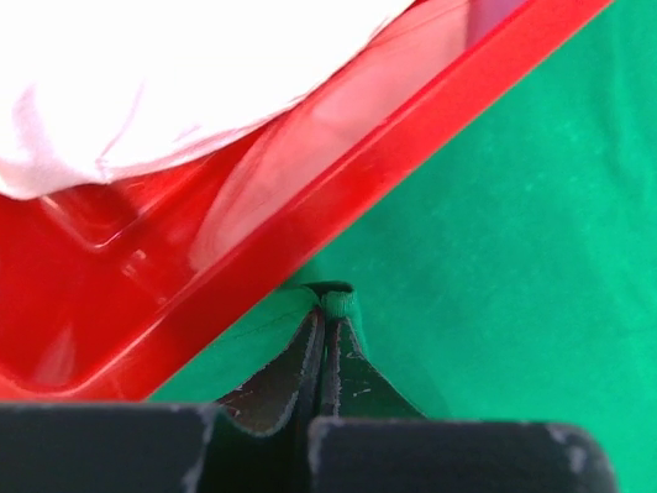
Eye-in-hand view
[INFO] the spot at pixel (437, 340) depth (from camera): 22.3 cm
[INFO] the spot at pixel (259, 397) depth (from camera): 8.3 cm
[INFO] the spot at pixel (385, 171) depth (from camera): 10.9 cm
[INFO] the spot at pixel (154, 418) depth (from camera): 3.4 cm
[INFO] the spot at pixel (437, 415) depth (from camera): 23.7 cm
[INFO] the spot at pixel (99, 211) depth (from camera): 16.2 cm
